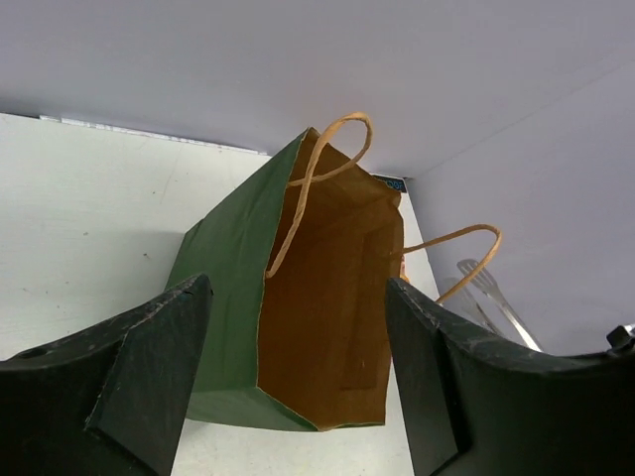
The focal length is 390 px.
Report the point-to-point distance between the point at (17, 253) and the point at (525, 307). (Unit: centimetres)
Answer:
About 79.6 cm.
In terms of depth, which comes first from the camera: the point at (525, 307) or the point at (463, 416)?
Answer:
The point at (463, 416).
Distance of the point at (108, 403) from the lens, in centimetres?
Answer:
About 7.8 cm.
I want to know how far the point at (608, 156) is from the point at (108, 403). (Unit: centimetres)
Answer:
About 79.3 cm.
What distance separates the point at (608, 156) from the camera, in centimetres?
Answer:
About 63.7 cm.
Estimate the camera's range to the point at (425, 280). (Unit: centimetres)
Answer:
About 81.5 cm.
Work out which of the point at (157, 450) and the point at (17, 253) is closer to the camera.
Answer:
The point at (157, 450).
